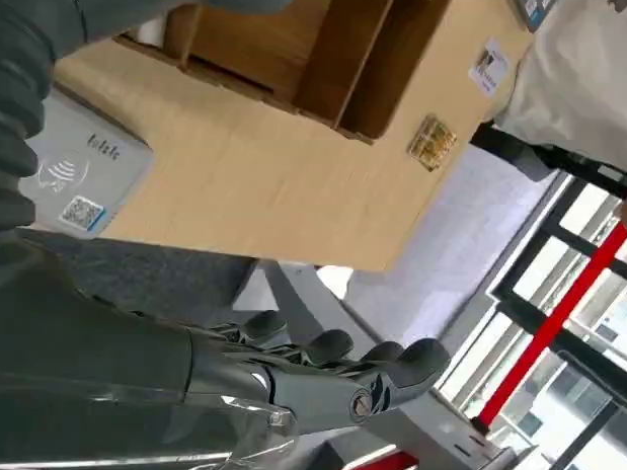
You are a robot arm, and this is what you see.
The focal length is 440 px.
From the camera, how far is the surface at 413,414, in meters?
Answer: 1.218
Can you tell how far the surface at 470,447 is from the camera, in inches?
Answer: 45.9
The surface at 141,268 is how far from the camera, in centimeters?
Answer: 137.0
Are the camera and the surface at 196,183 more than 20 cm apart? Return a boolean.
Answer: True
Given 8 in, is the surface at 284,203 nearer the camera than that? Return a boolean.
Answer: False
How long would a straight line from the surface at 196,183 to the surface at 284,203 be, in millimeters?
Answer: 111
